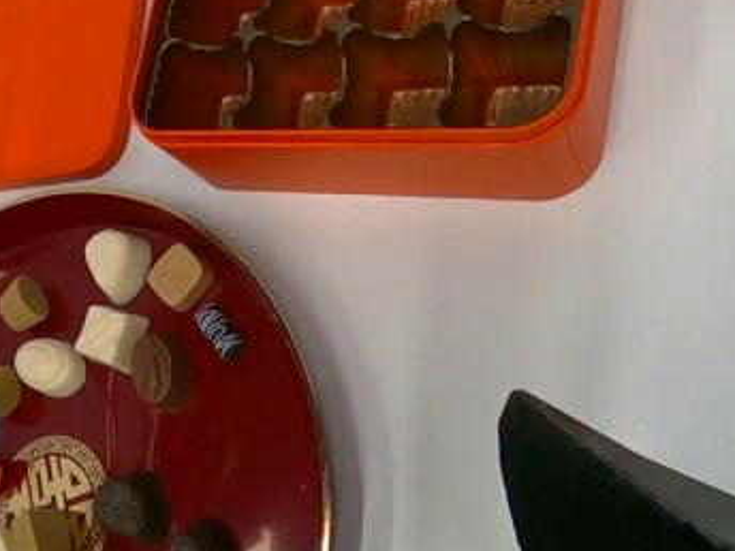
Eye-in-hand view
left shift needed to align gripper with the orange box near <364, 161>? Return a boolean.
false

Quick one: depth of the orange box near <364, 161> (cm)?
31.5

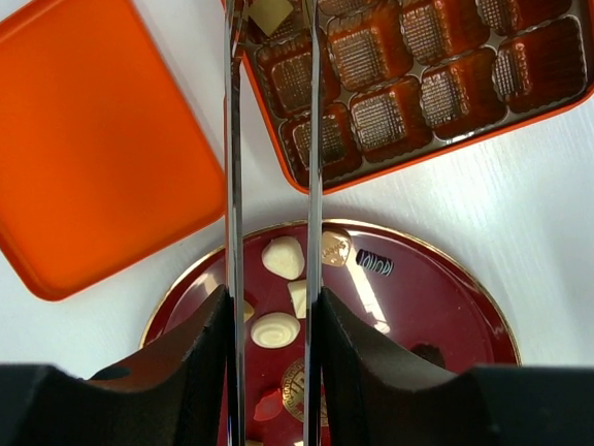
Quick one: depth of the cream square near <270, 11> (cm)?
25.1

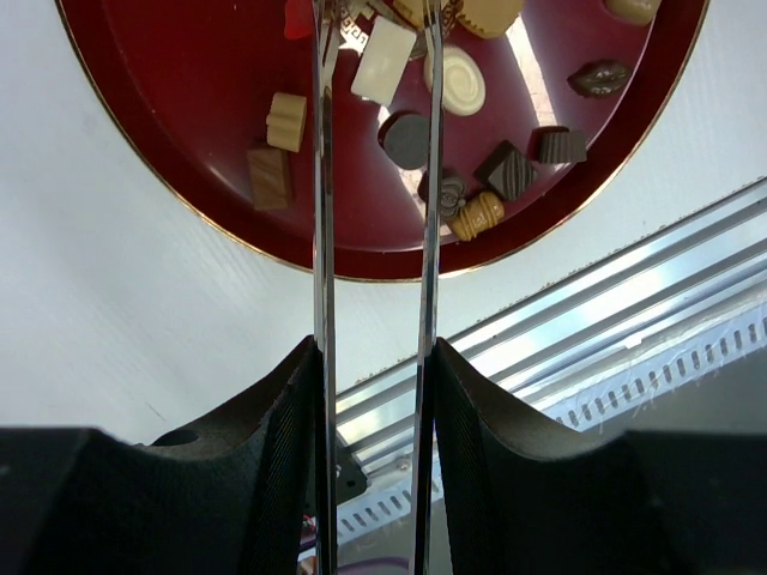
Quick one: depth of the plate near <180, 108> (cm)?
24.2

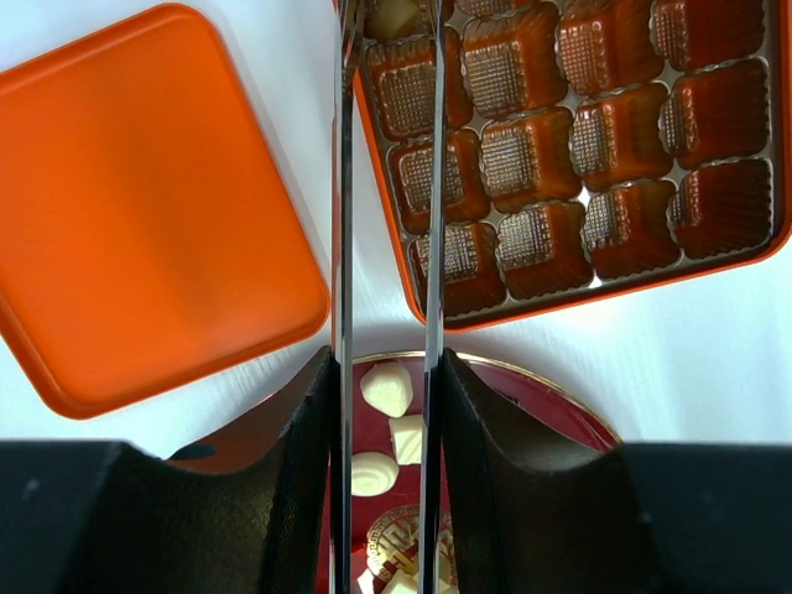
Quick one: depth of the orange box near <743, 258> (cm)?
22.8

